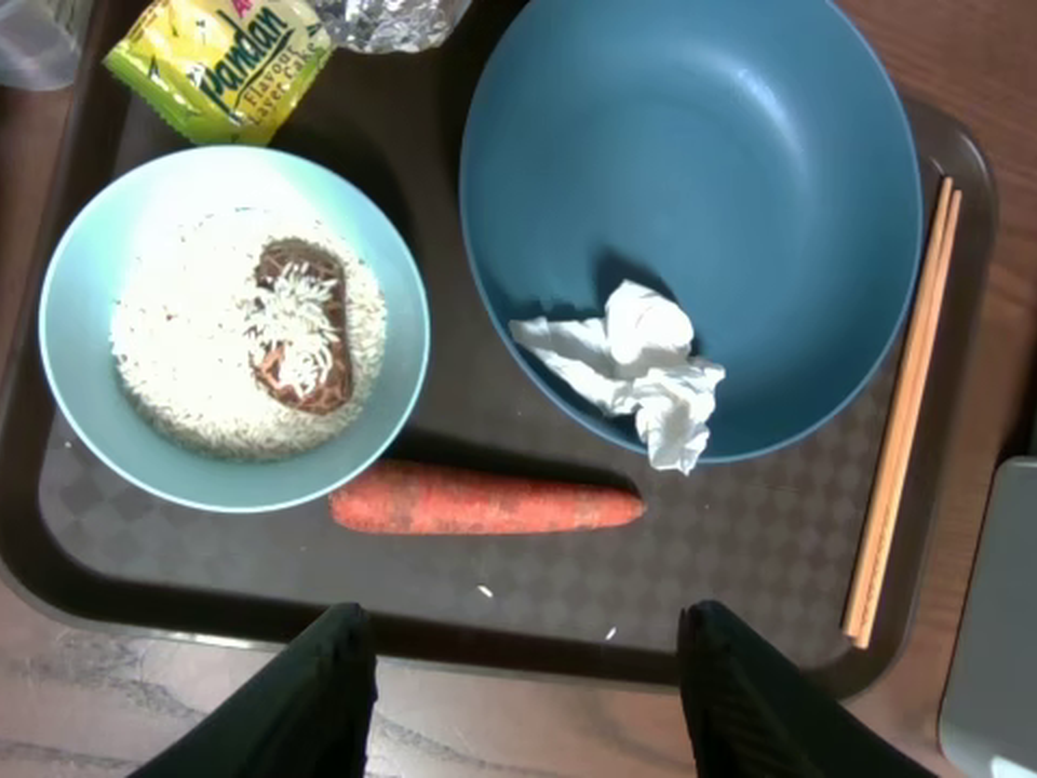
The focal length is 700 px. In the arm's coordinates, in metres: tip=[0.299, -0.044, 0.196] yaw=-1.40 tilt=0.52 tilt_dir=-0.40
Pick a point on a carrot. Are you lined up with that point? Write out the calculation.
Carrot: at (409, 498)
Where the gripper would land: (385, 468)
Error right in the image ≈ 0.008 m
Error up in the image ≈ -0.012 m
Image right, in the arm's axes = (cos(yaw), sin(yaw)) = (cos(-1.40), sin(-1.40)) = (0.170, -0.985)
Image up, in the arm's axes = (-sin(yaw), cos(yaw)) = (0.985, 0.170)
Move = error right · image right + error up · image up = 0.008 · (0.170, -0.985) + (-0.012) · (0.985, 0.170) = (-0.010, -0.010) m
Goal = tip + move = (0.299, -0.044) + (-0.010, -0.010) = (0.289, -0.054) m
Length of the move = √((-0.010)² + (-0.010)²) = 0.014 m
Lined up (within 0.02 m)? 0.014 < 0.02, so yes
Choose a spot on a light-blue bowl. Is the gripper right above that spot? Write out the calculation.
Light-blue bowl: at (212, 180)
Where the gripper would land: (385, 468)
Error right in the image ≈ -0.061 m
Error up in the image ≈ 0.101 m
Image right, in the arm's axes = (cos(yaw), sin(yaw)) = (cos(-1.40), sin(-1.40)) = (0.170, -0.985)
Image up, in the arm's axes = (-sin(yaw), cos(yaw)) = (0.985, 0.170)
Move = error right · image right + error up · image up = -0.061 · (0.170, -0.985) + 0.101 · (0.985, 0.170) = (0.089, 0.077) m
Goal = tip + move = (0.299, -0.044) + (0.089, 0.077) = (0.388, 0.033) m
Length of the move = √(0.089² + 0.077²) = 0.118 m
Lined up (within 0.02 m)? 0.118 ≥ 0.02, so no
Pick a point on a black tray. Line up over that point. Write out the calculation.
Black tray: at (549, 604)
Where the gripper would land: (385, 468)
Error right in the image ≈ 0.075 m
Error up in the image ≈ -0.067 m
Image right, in the arm's axes = (cos(yaw), sin(yaw)) = (cos(-1.40), sin(-1.40)) = (0.170, -0.985)
Image up, in the arm's axes = (-sin(yaw), cos(yaw)) = (0.985, 0.170)
Move = error right · image right + error up · image up = 0.075 · (0.170, -0.985) + (-0.067) · (0.985, 0.170) = (-0.053, -0.085) m
Goal = tip + move = (0.299, -0.044) + (-0.053, -0.085) = (0.246, -0.129) m
Length of the move = √((-0.053)² + (-0.085)²) = 0.100 m
Lined up before the move (within 0.02 m)? 0.100 ≥ 0.02, so no
